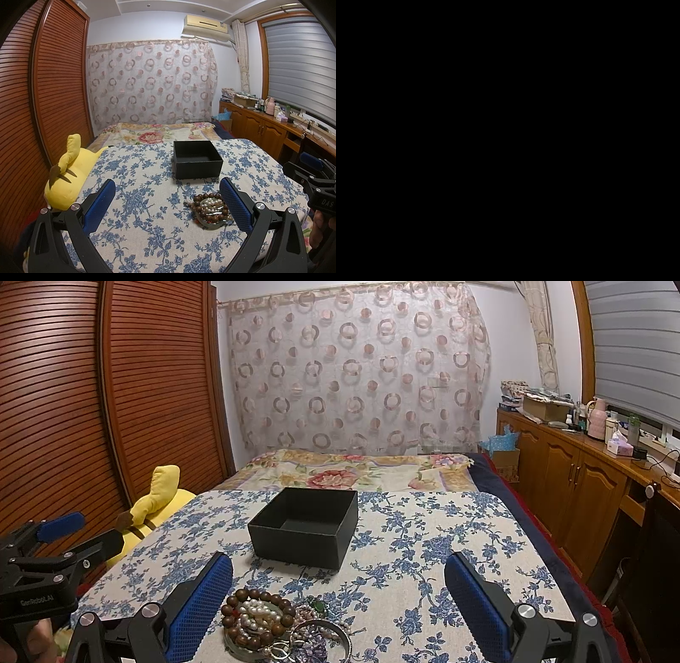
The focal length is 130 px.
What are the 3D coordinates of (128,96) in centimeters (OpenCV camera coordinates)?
(-66.9, -77.9, 203.1)

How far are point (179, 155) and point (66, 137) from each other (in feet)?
2.911

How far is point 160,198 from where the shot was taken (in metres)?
0.286

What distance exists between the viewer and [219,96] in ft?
7.411

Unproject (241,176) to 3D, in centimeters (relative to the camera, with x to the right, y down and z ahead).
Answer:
(22.6, 10.1, 33.9)

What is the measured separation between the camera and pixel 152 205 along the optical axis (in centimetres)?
26.5

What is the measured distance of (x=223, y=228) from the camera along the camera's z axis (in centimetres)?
19.9

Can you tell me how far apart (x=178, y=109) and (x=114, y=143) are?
147.6 centimetres

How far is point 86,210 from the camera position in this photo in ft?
0.205

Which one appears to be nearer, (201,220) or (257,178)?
(201,220)

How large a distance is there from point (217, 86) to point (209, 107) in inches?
18.38

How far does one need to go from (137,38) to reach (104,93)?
1.125m

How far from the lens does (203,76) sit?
2.025 meters

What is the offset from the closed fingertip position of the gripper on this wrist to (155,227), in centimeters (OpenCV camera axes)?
(-2.3, 13.1, 8.4)

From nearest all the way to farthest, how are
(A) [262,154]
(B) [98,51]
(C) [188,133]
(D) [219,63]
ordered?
(A) [262,154] < (C) [188,133] < (B) [98,51] < (D) [219,63]

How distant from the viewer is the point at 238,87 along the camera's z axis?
6.768ft

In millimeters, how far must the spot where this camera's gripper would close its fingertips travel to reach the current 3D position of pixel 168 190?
198

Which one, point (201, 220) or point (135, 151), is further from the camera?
point (135, 151)

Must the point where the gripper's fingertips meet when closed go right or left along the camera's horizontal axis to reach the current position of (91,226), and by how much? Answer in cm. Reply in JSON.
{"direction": "left", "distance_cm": 4.9}

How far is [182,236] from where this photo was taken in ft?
0.636

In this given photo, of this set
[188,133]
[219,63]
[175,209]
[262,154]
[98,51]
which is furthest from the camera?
[219,63]

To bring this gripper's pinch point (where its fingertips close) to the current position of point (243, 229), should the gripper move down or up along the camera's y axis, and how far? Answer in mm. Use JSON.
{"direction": "down", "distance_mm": 21}

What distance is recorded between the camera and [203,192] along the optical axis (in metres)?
0.298

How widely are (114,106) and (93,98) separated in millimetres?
433

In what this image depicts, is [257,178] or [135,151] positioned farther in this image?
[135,151]

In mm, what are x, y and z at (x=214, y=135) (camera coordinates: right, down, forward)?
(506, -84, 1329)

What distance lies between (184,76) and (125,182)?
2146 mm
